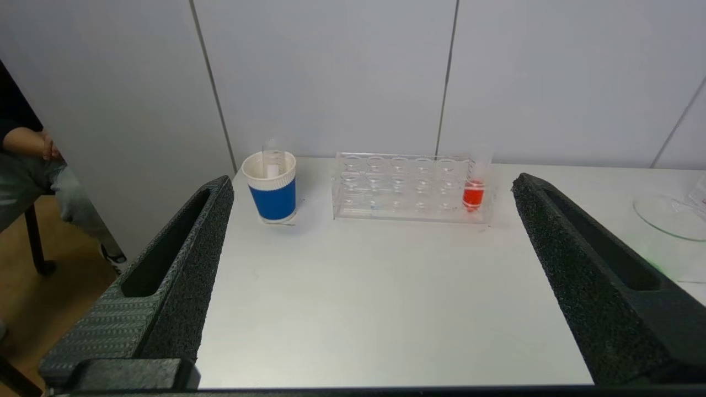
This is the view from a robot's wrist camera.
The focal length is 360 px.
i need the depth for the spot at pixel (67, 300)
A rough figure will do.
1.36 m
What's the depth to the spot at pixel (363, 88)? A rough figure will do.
0.61 m
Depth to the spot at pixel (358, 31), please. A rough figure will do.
0.55 m
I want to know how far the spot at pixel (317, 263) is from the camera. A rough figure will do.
0.50 m
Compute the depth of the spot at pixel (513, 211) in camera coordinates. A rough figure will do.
0.57 m
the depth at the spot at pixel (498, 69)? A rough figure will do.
0.57 m
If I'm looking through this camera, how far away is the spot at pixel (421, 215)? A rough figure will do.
0.56 m
